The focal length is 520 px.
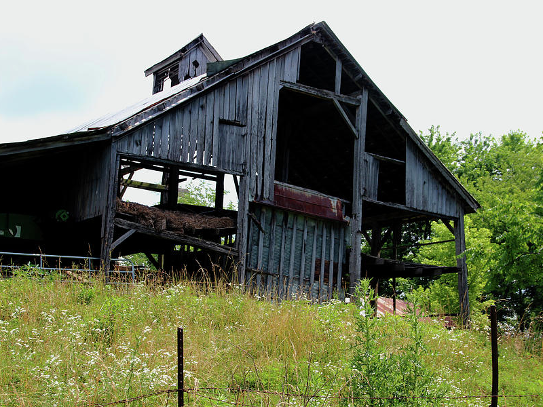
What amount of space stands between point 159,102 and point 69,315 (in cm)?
681

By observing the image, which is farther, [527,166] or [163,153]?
[527,166]

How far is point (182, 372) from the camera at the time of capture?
4.48 m

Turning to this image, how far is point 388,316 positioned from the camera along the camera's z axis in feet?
30.9

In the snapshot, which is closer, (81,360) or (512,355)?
(81,360)

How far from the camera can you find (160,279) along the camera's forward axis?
1069cm

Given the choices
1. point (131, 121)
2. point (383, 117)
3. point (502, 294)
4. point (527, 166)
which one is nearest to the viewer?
point (131, 121)

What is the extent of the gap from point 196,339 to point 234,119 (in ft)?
24.3

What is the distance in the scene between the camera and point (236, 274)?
1328cm

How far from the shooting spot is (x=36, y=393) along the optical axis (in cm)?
541

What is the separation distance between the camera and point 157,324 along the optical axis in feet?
26.7

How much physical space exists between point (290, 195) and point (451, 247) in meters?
15.0

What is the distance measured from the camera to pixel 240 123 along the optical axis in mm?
13680

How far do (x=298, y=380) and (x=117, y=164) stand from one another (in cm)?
739

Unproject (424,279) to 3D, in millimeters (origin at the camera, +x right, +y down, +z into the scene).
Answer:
(11403, 5637, 38248)

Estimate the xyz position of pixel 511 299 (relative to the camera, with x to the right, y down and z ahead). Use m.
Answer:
(14.30, 5.72, 30.51)

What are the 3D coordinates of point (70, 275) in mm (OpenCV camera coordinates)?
(-3978, 1420, 10304)

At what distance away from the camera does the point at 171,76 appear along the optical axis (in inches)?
1017

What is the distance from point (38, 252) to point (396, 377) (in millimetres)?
14411

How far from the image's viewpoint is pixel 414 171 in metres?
16.6

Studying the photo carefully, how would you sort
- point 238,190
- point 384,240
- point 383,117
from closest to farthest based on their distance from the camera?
point 238,190
point 383,117
point 384,240

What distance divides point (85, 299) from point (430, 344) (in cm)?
611

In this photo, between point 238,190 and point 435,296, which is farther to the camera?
point 435,296
